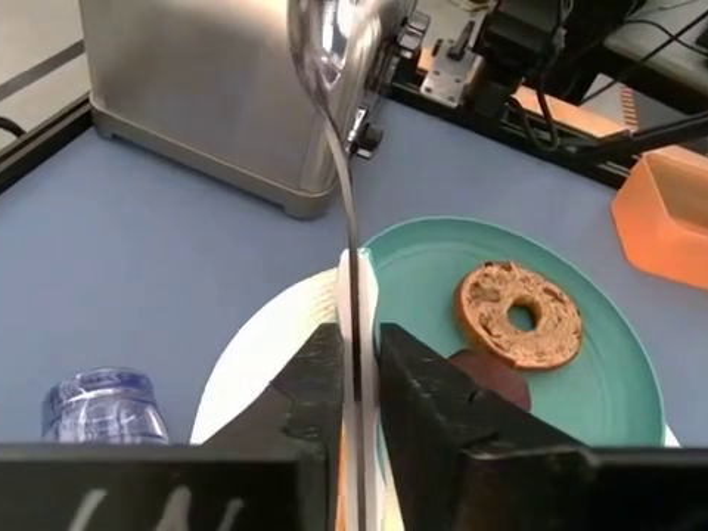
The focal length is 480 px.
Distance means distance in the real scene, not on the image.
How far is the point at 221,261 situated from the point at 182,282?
0.04 m

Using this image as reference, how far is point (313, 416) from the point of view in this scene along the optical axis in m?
0.06

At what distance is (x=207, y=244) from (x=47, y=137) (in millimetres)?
181

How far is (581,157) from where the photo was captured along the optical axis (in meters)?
0.61

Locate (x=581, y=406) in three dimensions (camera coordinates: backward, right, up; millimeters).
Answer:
(-388, 178, -111)

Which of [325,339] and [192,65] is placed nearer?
[325,339]

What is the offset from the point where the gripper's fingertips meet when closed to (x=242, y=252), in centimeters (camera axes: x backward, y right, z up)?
(-29.5, -9.7, 3.1)

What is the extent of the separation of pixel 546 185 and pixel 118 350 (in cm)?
49.8

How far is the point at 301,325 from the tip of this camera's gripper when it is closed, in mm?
266

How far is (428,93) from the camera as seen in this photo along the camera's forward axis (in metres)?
0.62

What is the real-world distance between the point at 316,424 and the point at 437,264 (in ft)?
1.23

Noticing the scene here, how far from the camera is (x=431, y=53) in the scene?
69.4cm

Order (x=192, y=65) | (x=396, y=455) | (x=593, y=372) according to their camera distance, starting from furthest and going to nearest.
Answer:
(x=593, y=372) > (x=192, y=65) > (x=396, y=455)

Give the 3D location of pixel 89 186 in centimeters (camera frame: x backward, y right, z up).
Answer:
(-40.7, -23.6, 7.1)

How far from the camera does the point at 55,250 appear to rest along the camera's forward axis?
1.178 ft

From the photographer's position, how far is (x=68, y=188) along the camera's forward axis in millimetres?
400

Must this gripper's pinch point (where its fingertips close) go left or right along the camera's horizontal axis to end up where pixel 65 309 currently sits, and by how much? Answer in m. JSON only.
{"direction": "left", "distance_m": 0.212}

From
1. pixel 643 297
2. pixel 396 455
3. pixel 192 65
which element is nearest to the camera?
pixel 396 455

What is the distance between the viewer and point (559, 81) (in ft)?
2.74

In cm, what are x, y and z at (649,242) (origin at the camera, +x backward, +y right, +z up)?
(-51.0, 29.9, 2.3)

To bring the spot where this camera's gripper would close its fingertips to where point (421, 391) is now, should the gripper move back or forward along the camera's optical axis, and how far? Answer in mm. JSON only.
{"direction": "back", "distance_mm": 36}

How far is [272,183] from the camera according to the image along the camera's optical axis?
16.62 inches

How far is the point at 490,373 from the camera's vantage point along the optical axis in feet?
1.01

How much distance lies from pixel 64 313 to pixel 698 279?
60.1cm

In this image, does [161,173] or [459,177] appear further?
[459,177]

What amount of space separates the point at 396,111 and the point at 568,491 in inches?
23.89

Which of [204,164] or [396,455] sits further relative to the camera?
[204,164]
